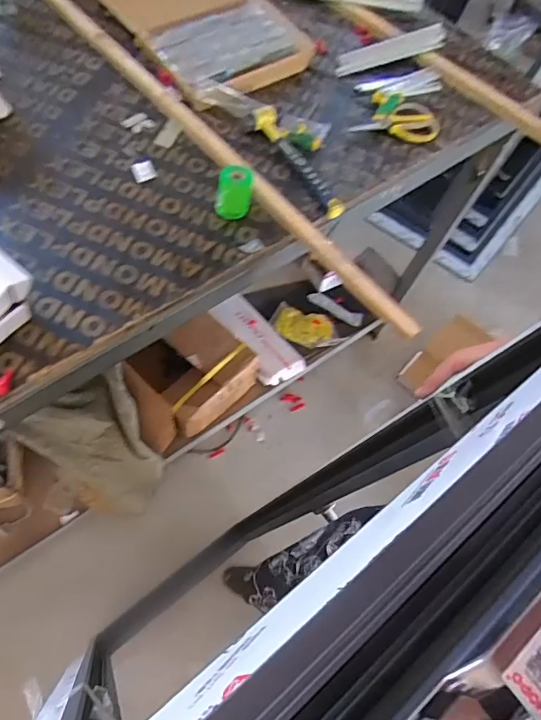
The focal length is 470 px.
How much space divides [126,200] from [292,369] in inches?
31.60

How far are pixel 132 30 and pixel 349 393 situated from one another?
3.715 feet

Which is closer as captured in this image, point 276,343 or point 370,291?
point 370,291

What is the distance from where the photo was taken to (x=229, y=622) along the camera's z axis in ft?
4.403

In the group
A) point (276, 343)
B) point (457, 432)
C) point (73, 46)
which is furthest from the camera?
point (276, 343)

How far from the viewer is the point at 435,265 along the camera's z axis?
6.769 feet

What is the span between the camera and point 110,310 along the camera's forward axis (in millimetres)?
705

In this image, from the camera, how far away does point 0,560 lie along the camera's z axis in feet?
3.559

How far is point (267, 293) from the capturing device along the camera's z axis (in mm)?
1669

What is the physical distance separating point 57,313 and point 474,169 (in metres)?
1.021

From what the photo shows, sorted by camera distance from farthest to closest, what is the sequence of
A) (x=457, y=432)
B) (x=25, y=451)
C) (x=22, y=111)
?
(x=25, y=451) → (x=22, y=111) → (x=457, y=432)

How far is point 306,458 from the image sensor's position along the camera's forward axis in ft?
5.186

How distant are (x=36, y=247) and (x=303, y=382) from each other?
1084mm

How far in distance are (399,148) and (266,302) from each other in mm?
696

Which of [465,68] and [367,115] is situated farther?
[465,68]

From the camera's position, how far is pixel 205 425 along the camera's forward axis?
1.331 meters

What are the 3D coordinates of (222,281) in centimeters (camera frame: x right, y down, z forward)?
(-8.4, -11.6, 80.0)

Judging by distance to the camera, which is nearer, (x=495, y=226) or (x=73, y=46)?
(x=73, y=46)

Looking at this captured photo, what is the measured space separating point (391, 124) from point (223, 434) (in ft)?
2.972

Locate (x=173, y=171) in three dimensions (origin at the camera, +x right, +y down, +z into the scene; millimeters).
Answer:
(-181, -318, 903)

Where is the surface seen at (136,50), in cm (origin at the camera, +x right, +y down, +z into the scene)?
(-27.0, -57.4, 102.1)

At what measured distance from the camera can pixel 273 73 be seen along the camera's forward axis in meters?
1.035

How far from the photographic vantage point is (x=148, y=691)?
1122mm
